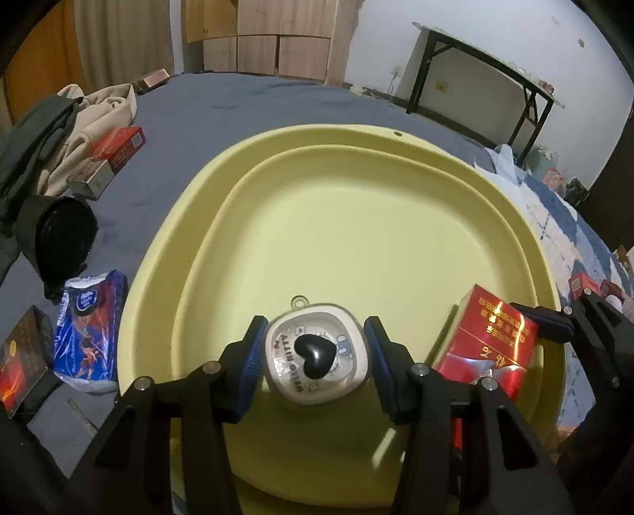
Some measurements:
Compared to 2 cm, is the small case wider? Yes.
